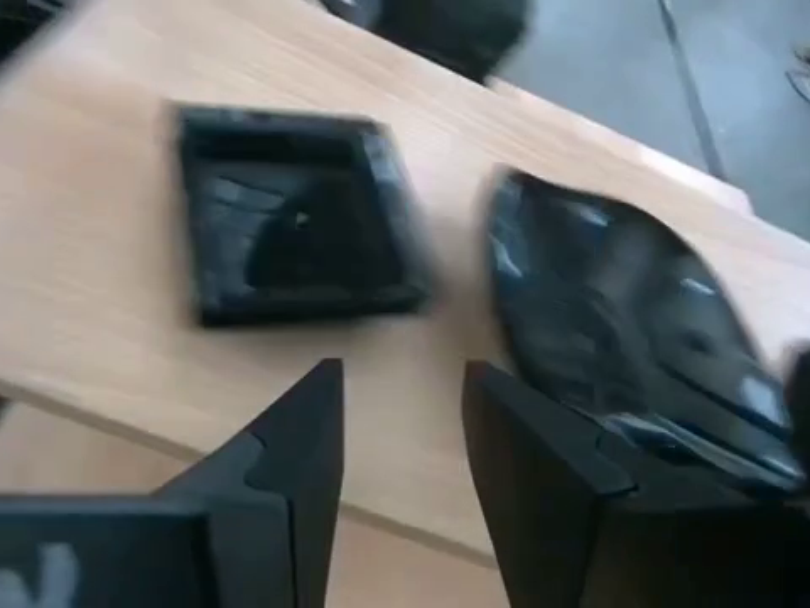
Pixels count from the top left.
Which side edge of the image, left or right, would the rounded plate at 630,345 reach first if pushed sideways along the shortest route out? Right.
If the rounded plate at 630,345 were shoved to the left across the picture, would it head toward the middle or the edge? The middle.
